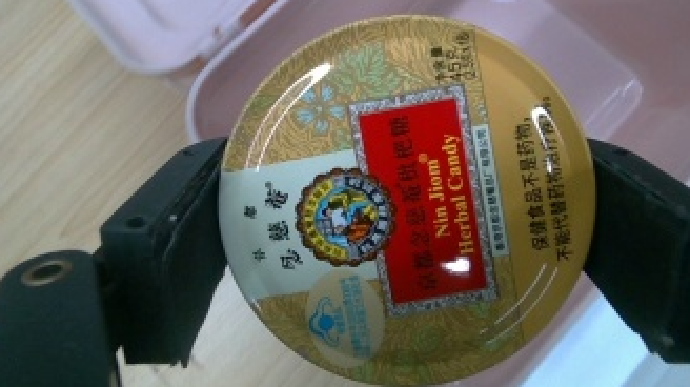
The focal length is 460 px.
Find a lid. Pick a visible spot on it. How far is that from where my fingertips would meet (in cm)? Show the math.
Where the fingertips would meet: at (390, 169), depth ≈ 11.4 cm
Lid: at (409, 194), depth ≈ 8.0 cm
Ahead = object depth − fingertip depth = 8.0 − 11.4 = -3.4 cm
Right of the fingertips ≈ 0.0 cm
Down from the fingertips ≈ 0.2 cm
Total distance = √(ahead² + right² + down²) = √((-3.4)² + 0.0² + 0.2²) = 3.4 cm
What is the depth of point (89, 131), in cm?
31.1
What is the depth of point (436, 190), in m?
0.080
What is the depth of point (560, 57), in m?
0.296
